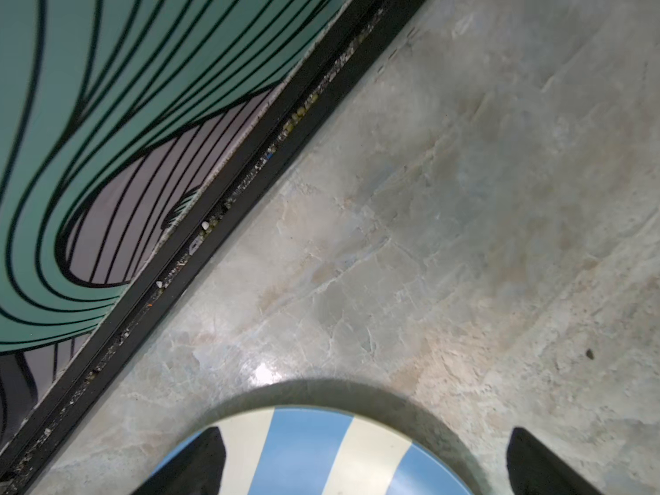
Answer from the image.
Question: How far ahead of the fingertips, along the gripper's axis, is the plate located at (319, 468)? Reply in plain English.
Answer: Along where the gripper points, the separation between its tips and the plate located at (319, 468) is 0.029 meters.

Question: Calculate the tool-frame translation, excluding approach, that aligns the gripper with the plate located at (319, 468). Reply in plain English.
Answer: Aligning the claw with the plate located at (319, 468) in the gripper frame takes 0.023 meters left and 0.064 meters down.

